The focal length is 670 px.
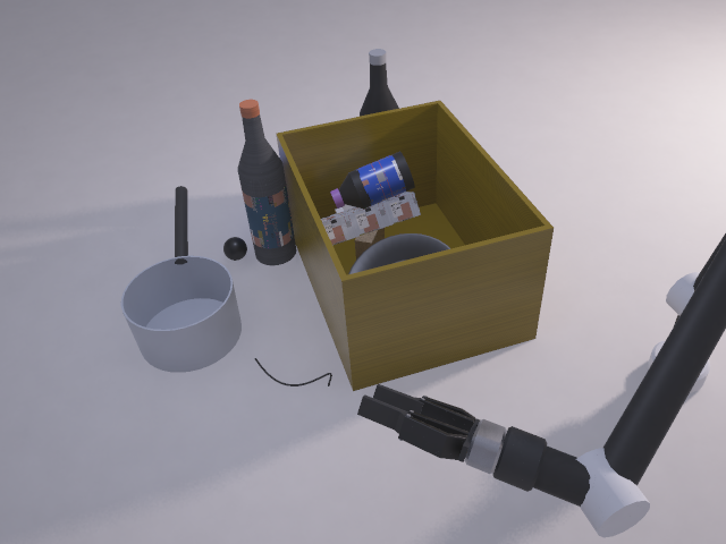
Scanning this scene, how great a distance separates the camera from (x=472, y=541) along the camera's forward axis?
81.5 centimetres

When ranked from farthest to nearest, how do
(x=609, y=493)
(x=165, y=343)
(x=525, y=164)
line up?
1. (x=525, y=164)
2. (x=165, y=343)
3. (x=609, y=493)

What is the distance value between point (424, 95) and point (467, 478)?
3.535 ft

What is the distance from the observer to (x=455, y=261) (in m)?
0.892

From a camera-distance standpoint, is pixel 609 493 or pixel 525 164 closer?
pixel 609 493

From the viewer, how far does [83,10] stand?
7.466ft

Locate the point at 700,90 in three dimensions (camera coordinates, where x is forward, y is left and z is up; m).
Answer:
(1.632, -0.822, 0.444)

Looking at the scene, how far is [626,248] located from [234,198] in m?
0.769

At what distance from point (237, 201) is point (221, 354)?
429mm

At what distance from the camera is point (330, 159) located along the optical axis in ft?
3.929

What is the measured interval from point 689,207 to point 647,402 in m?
0.713

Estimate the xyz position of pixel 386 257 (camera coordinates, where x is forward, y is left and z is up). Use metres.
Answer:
(1.113, -0.038, 0.024)

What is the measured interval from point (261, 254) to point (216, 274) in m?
0.122

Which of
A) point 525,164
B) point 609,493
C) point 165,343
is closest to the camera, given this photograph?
point 609,493

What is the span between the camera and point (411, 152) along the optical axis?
48.86 inches

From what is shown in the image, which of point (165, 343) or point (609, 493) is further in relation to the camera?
point (165, 343)

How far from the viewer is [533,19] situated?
2.015 m

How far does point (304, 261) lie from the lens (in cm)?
119.3

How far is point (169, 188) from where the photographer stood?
4.700 ft

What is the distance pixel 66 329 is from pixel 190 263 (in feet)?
0.778

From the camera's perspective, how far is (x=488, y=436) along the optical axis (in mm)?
704

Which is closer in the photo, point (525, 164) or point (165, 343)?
point (165, 343)

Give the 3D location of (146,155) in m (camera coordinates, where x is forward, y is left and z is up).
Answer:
(1.540, 0.491, 0.264)
